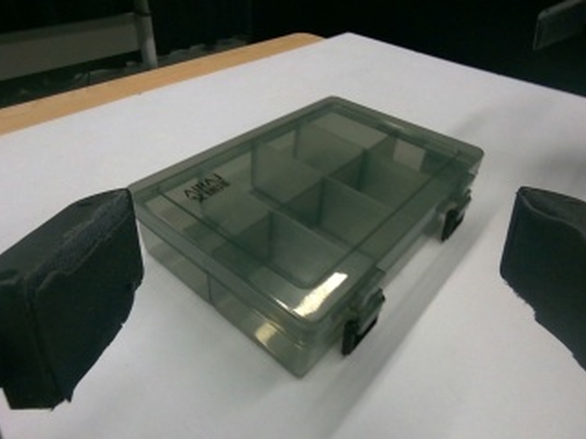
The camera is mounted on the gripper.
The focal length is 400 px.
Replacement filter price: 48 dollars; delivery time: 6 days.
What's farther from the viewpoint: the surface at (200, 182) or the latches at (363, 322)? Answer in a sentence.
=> The surface at (200, 182) is the more distant one.
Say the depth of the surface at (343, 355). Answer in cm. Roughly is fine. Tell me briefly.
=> Looks like 20 centimeters.
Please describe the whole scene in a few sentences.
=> A see-through, grey-green plastic case with divided compartments sits closed on a white surface. Two dark gripper fingers reach in from the left and right edges of the view. Behind the white surface there is a strip of light wood and a dark background.
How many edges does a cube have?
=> 12 edges
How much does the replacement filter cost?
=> 48 dollars
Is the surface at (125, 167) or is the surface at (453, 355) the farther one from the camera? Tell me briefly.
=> Probably the surface at (125, 167).
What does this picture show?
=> It shows a closed, translucent compartment box on a white surface, with a dark gripper finger on either side of the view.
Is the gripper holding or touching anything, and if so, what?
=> Nothing, its fingers are open.
